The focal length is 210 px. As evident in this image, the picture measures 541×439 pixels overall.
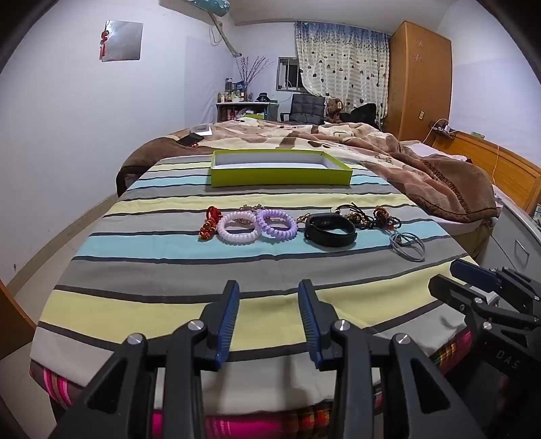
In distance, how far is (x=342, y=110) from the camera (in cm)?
217.2

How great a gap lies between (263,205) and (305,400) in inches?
9.91

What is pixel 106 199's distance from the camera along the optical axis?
1.245 meters

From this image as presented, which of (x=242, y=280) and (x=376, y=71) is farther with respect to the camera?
(x=376, y=71)

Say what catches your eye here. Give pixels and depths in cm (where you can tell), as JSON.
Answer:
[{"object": "striped bed cover", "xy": [169, 274], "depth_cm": 18.1}, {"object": "green box", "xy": [281, 176], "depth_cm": 36.6}, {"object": "smooth black band", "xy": [330, 230]}, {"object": "blanket", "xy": [389, 149], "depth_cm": 116.2}]

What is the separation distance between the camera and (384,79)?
178.2cm

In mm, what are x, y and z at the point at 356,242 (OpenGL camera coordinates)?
(109, -13, -240)

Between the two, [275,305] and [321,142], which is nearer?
[275,305]

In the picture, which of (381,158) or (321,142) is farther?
(321,142)

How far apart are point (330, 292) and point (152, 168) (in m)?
0.495

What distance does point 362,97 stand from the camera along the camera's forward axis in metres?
2.104

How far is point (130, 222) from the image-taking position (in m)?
0.251

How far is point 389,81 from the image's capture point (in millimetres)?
1758

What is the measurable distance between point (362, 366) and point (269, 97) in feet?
10.191

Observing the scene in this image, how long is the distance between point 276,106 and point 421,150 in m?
1.926

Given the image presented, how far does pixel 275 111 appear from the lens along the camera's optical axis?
7.956 ft

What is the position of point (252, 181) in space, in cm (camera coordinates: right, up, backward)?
(-2.8, 8.9, -36.1)

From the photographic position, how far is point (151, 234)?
231 millimetres
